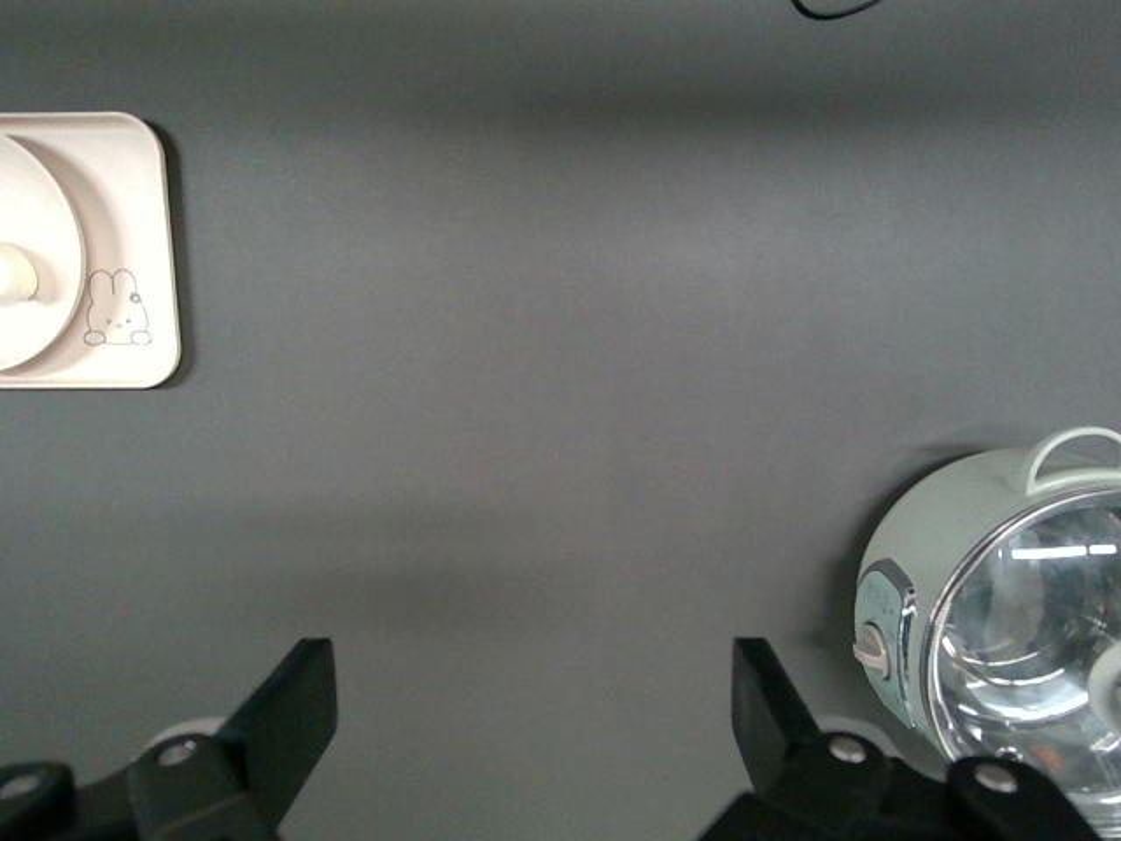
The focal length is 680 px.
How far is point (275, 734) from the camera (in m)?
0.122
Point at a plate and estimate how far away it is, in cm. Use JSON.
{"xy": [37, 214], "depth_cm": 56.4}
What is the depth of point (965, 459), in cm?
52.9
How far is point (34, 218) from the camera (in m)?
0.564
